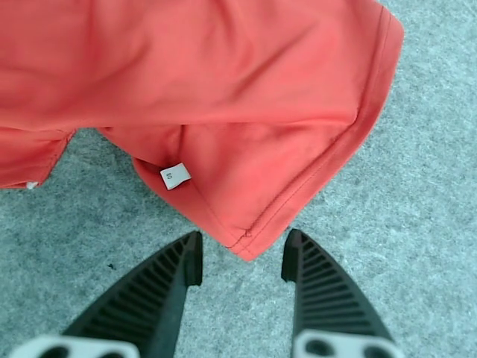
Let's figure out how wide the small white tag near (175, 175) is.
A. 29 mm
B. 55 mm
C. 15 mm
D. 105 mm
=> C
